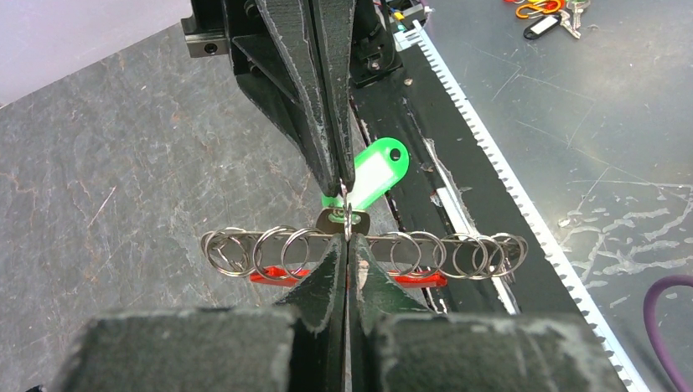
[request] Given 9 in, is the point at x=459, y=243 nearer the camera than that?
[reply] yes
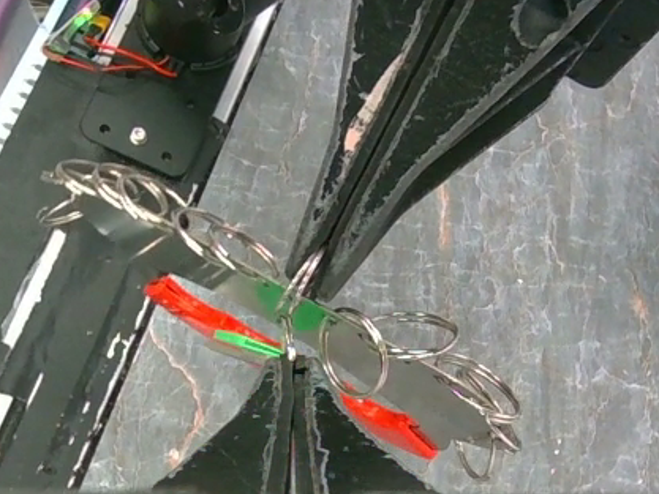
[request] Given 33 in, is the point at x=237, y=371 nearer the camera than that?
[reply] yes
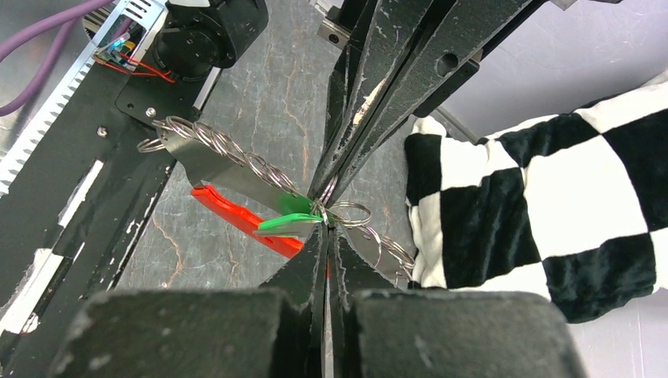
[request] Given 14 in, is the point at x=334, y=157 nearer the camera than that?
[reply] yes
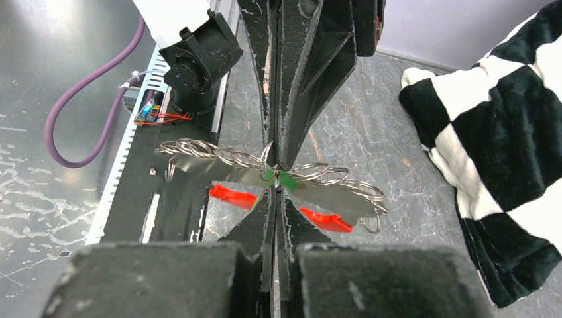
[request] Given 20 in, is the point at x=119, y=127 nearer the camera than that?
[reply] yes
